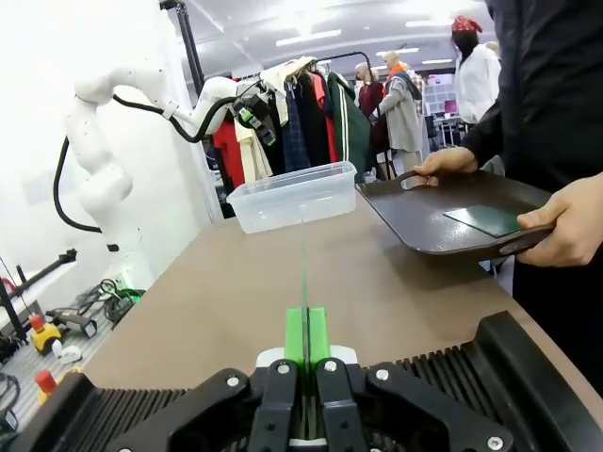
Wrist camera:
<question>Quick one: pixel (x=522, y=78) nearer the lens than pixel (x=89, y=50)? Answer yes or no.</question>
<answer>Yes.</answer>
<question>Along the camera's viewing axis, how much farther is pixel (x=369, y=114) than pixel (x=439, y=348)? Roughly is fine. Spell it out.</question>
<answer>Two thousand eight hundred thirty-two millimetres.</answer>
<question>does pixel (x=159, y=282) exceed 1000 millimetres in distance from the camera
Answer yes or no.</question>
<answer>No.</answer>
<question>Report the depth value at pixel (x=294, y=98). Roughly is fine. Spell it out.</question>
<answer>One thousand eight hundred fifty-two millimetres.</answer>
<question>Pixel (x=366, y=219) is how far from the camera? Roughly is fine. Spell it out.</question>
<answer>Seven hundred sixty millimetres.</answer>
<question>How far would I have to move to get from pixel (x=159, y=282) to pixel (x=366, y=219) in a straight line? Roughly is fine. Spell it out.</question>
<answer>Four hundred seventy-one millimetres.</answer>
